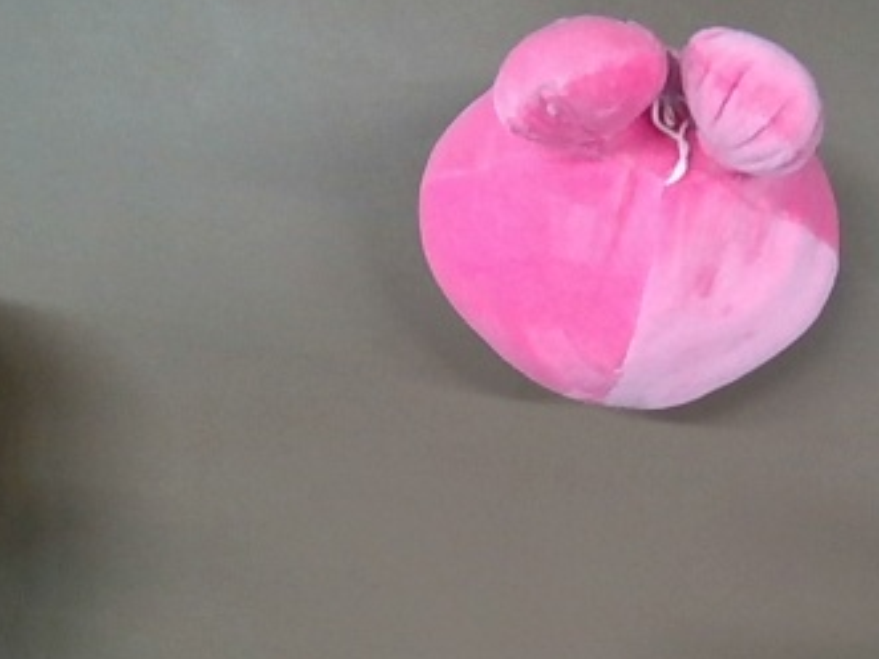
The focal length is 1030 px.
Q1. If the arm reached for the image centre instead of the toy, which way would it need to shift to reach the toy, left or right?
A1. Right

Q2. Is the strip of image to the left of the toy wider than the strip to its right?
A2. Yes

